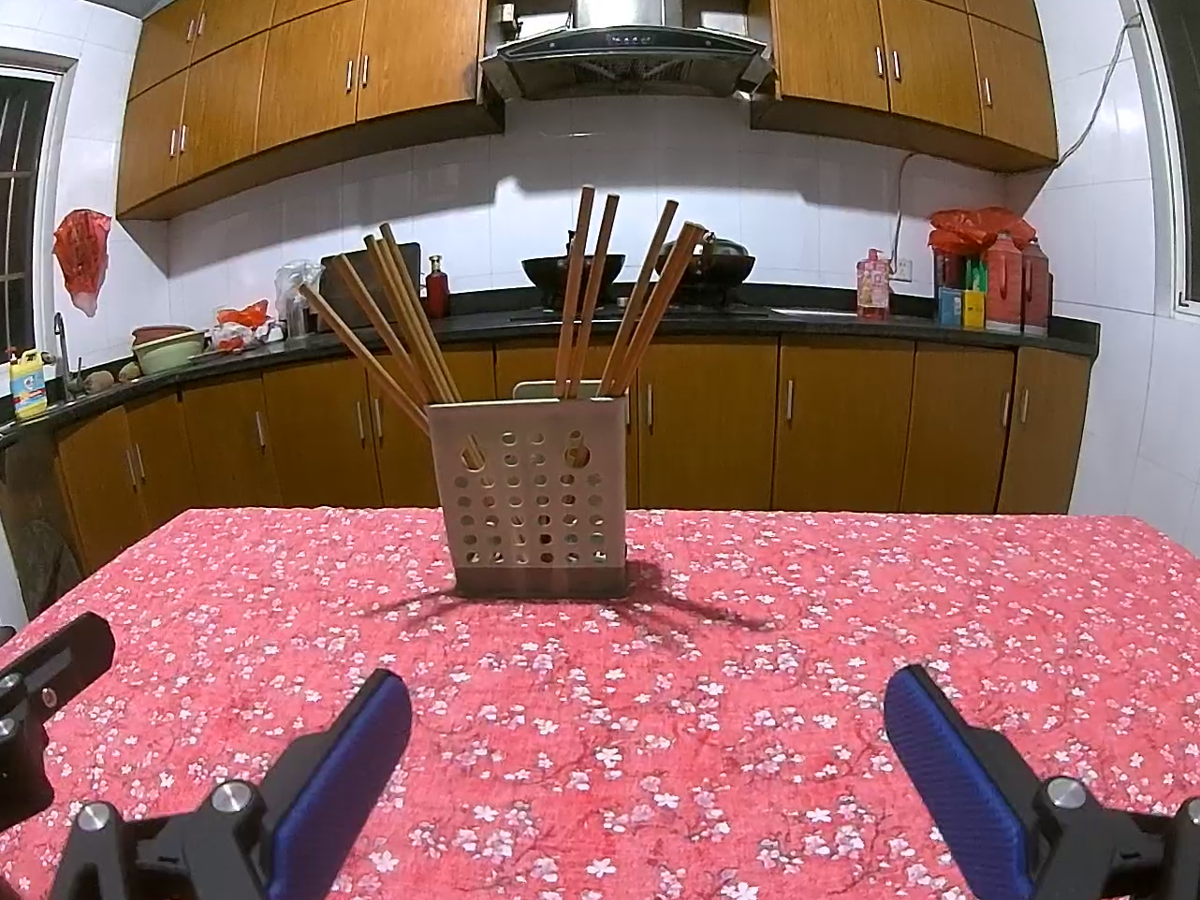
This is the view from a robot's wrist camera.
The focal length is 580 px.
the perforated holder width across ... 128 millimetres
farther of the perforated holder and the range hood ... The range hood
